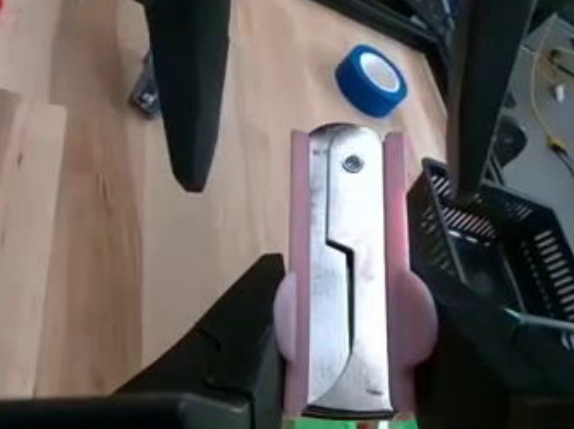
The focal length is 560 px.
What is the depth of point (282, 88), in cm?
42.9
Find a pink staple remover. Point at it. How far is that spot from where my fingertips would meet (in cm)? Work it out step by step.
Where the fingertips would meet: pixel (350, 277), depth ≈ 10.9 cm
Pink staple remover: pixel (354, 308), depth ≈ 8.3 cm
Ahead = object depth - fingertip depth = 8.3 - 10.9 = -2.6 cm
Right of the fingertips ≈ -0.2 cm
Down from the fingertips ≈ 0.0 cm
Distance = sqrt(ahead^2 + right^2 + down^2) = sqrt((-2.6)^2 + (-0.2)^2 + 0.0^2) = 2.6 cm
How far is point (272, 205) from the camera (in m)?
0.35
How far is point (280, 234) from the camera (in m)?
0.34
